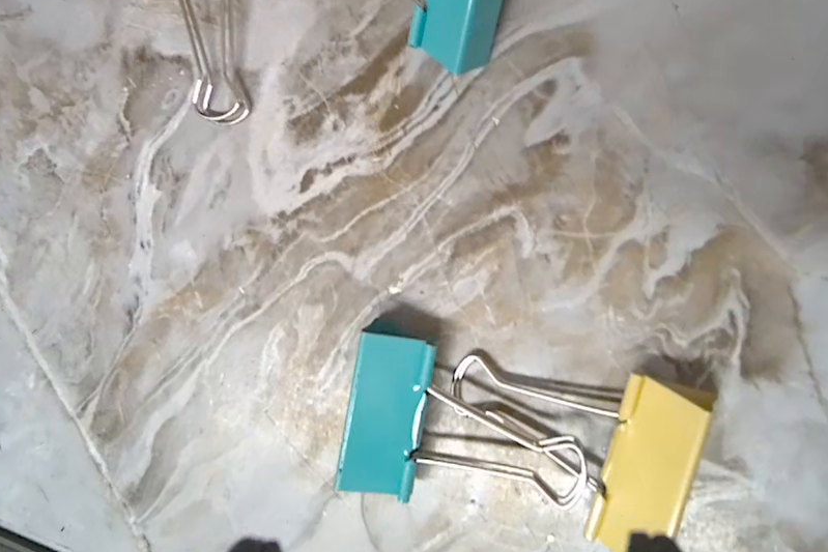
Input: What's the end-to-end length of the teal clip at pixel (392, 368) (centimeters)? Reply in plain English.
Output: At its longest, the teal clip at pixel (392, 368) measures roughly 4.9 cm.
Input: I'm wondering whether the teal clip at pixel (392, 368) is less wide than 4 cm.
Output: Yes.
